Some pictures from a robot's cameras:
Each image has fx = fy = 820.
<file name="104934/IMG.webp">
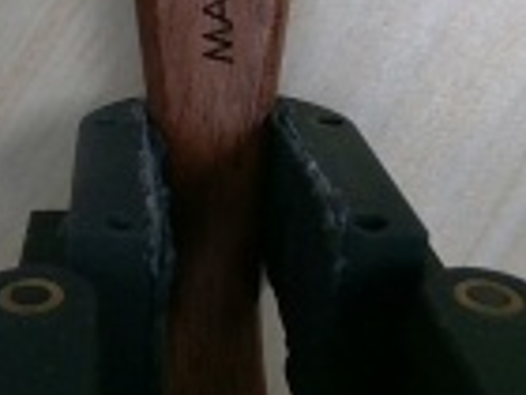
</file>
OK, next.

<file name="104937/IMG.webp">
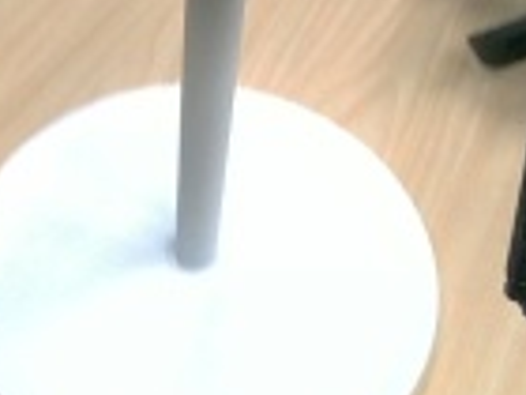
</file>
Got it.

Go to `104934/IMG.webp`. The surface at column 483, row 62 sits twelve centimetres from the camera.
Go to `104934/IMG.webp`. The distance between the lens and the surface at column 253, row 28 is nine centimetres.
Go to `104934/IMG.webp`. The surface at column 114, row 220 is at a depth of seven centimetres.
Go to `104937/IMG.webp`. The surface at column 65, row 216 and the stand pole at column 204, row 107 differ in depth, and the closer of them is the stand pole at column 204, row 107.
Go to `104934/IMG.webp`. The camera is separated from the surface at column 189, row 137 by nine centimetres.
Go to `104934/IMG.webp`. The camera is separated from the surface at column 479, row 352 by seven centimetres.
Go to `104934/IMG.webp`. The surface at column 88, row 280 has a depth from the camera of seven centimetres.
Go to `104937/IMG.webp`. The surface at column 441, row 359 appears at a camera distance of thirty-six centimetres.
